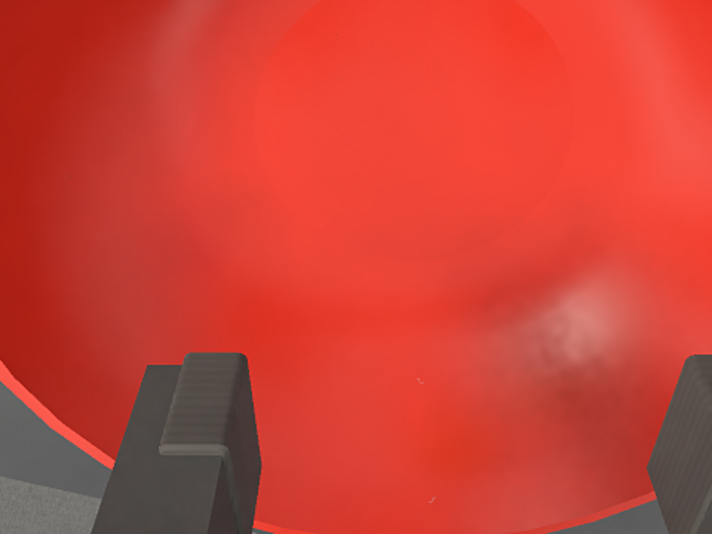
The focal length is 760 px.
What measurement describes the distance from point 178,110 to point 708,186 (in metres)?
0.11

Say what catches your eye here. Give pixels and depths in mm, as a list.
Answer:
- bowl [393, 227]: 184 mm

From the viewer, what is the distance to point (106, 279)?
0.17 meters

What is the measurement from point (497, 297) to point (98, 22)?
111 millimetres

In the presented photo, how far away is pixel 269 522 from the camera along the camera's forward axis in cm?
17.8

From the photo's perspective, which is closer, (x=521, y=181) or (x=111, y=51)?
(x=111, y=51)

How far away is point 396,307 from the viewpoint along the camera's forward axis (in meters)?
0.20

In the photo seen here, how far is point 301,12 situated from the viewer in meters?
0.15

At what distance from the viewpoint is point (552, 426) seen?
18.5 centimetres

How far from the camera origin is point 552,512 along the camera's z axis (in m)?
0.18

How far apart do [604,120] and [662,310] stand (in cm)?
4.6

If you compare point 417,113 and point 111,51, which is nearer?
point 111,51

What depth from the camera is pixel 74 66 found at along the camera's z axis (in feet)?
0.46

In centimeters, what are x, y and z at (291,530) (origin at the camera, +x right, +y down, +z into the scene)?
(-1.5, 6.2, 17.9)

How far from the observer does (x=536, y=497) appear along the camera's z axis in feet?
0.59

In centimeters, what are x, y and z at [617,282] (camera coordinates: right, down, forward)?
(6.2, 0.4, 17.9)

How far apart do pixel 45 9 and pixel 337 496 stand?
12.4 centimetres
